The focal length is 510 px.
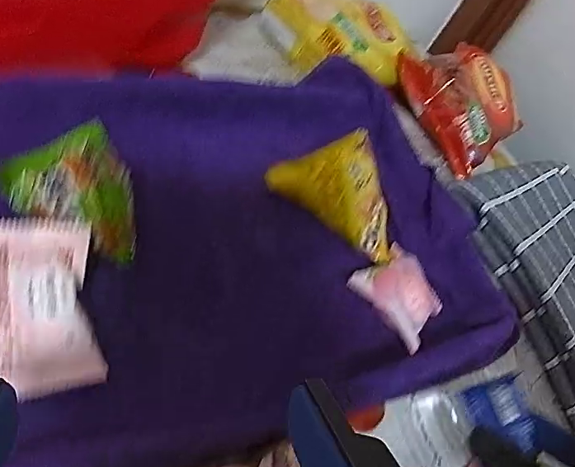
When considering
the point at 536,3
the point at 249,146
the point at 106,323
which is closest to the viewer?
the point at 106,323

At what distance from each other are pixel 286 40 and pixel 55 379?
35.6cm

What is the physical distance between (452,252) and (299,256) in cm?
11.6

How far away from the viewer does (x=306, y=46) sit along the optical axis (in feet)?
1.39

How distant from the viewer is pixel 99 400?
0.651 feet

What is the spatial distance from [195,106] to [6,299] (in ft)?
0.57

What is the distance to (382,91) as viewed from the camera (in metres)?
0.38

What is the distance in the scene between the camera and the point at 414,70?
0.46 m

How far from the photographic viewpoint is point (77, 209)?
212 mm

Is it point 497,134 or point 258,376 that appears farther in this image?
point 497,134

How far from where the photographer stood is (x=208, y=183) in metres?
0.30

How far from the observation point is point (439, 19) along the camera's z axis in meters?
0.67

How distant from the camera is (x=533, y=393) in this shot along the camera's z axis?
1.132 feet

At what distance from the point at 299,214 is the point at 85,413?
181 millimetres

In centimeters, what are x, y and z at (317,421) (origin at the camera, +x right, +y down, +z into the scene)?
(0.7, 3.8, 9.9)

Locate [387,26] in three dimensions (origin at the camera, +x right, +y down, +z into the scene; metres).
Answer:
(0.111, -0.208, 0.485)

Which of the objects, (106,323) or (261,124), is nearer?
(106,323)

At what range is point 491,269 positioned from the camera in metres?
0.40

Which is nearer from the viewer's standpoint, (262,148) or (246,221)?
(246,221)

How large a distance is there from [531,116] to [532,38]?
4.33 inches

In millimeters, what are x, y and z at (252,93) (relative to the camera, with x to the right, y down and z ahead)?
(-21, -93, 332)

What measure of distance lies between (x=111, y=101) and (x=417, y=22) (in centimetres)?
52.1

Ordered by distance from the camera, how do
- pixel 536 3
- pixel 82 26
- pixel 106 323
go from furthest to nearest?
1. pixel 536 3
2. pixel 82 26
3. pixel 106 323
